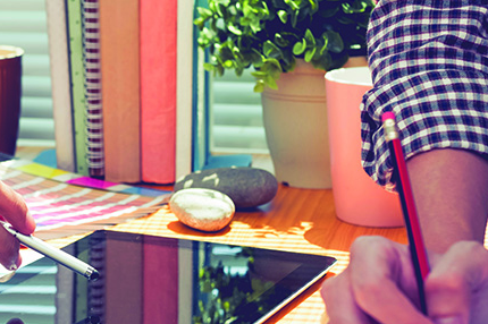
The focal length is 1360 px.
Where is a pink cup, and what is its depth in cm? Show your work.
Pixel: (350, 154)
Edge pixels: (337, 69), (368, 226)
Size in pixels = √((368 - 337)² + (226 - 69)²) = 160 px
Physical size ≈ 11.5 cm
Distance from the camera = focal length · physical size / size in pixels = 1360 · 11.5 / 160 = 97.8 cm
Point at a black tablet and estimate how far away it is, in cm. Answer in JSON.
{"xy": [131, 304], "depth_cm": 80.8}
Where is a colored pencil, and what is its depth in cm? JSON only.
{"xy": [418, 257], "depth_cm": 64.9}
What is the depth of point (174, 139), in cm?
112.0
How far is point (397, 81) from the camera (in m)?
0.817
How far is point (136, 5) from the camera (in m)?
1.098
